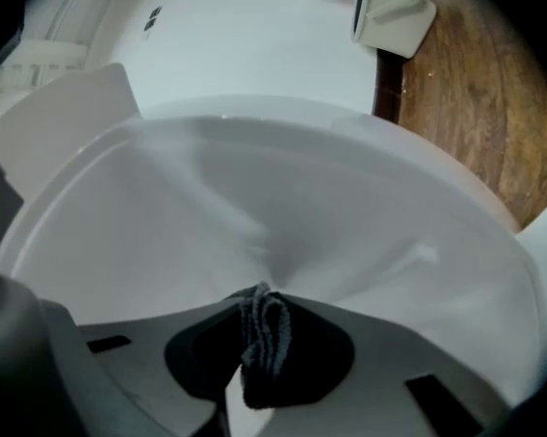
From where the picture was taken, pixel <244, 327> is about 80mm away.
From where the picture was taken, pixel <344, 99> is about 378mm away.
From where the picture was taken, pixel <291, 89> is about 401mm away.
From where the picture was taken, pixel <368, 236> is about 159mm away.
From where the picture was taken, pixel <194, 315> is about 62mm away.
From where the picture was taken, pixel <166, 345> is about 37mm away.
